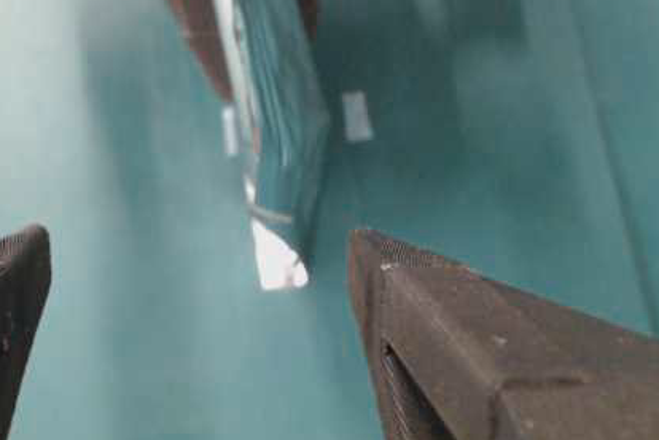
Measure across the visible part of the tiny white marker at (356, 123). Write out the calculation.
Real size ≈ 2.0 cm
Endpoints: (352, 91), (360, 143)
Size in the image = sqrt((360 - 352)^2 + (143 - 91)^2) = 53 px
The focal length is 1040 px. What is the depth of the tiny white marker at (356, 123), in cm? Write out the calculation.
Depth = focal length * real size / size in the image = 1040 * 2.0 / 53 = 39.2 cm
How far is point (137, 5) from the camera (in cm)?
40.4
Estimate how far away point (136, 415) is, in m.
0.366
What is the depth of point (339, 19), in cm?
39.5
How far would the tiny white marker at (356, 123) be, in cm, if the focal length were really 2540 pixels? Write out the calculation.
Depth = focal length * real size / size in the image = 2540 * 2.0 / 53 = 95.8 cm
